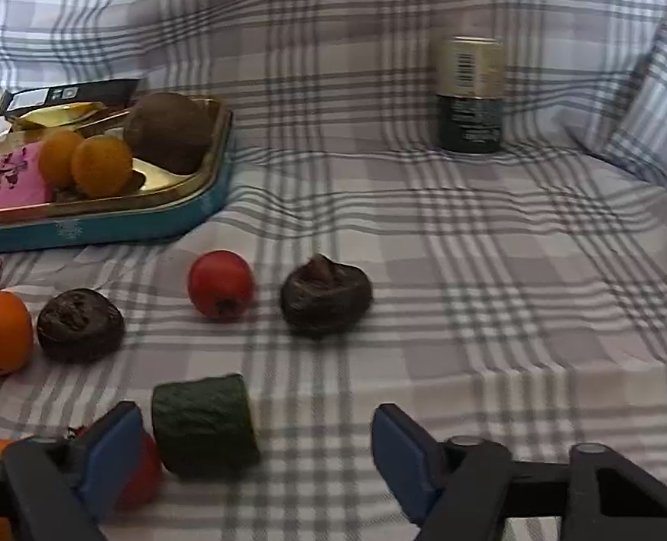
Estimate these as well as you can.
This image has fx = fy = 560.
The spot at [600, 394] or the spot at [468, 302]: which one is nearer the camera? Tell me briefly.
Closer: the spot at [600, 394]
Which is at a greater distance from the camera, the spot at [489, 200] or the spot at [658, 371]? Tell me briefly.
Probably the spot at [489, 200].
distance from camera to the spot at [345, 359]? Tell me briefly.
Around 252 mm.
What distance separates the spot at [365, 299] from the spot at [600, 394]? Tell me briefly.
approx 115 mm
How far off is the spot at [586, 381] from whoever took this picture? Tell me briefly.
Around 231 mm.
Along the viewing direction, how far away is the spot at [365, 299]? Tell me briefly.
Roughly 262 mm from the viewpoint.
